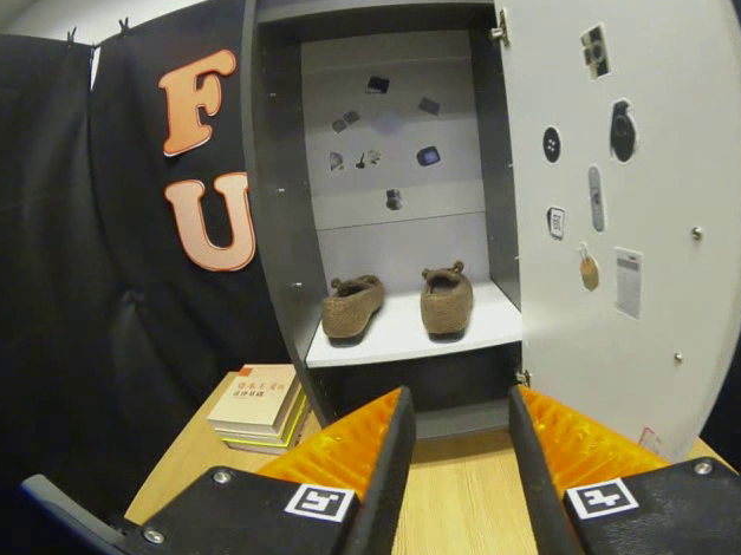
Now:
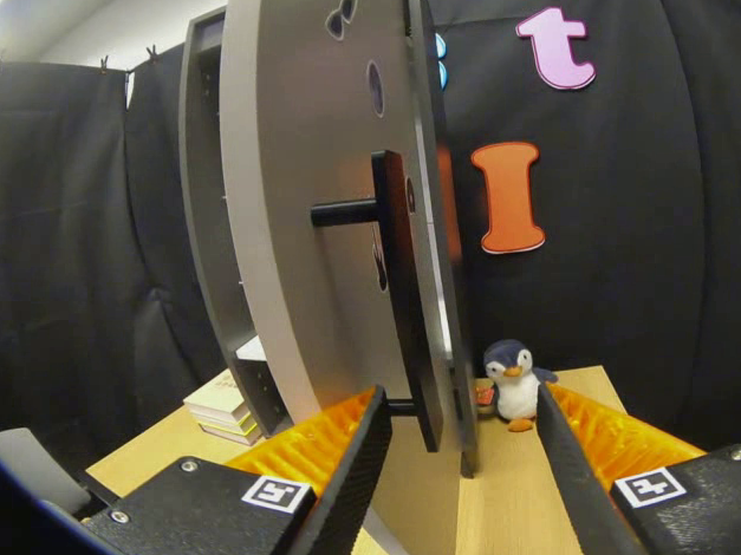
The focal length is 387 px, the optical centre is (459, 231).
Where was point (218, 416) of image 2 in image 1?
[247, 427]
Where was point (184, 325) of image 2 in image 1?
[163, 329]
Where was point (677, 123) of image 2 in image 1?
hidden
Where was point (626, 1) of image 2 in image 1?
hidden
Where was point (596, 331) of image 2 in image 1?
hidden
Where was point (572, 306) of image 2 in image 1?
hidden
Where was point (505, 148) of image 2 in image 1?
hidden
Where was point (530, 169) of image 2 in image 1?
hidden
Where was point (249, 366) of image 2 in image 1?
[315, 373]
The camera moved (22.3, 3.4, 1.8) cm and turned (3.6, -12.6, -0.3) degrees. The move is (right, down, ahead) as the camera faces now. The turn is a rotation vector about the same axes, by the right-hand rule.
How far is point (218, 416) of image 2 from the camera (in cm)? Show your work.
Same point in image 1: (247, 427)
Lens distortion: too large to triangulate
Depth: about 58.7 cm
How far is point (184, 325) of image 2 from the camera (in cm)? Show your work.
Same point in image 1: (163, 329)
Lens distortion: too large to triangulate
Depth: about 97.7 cm
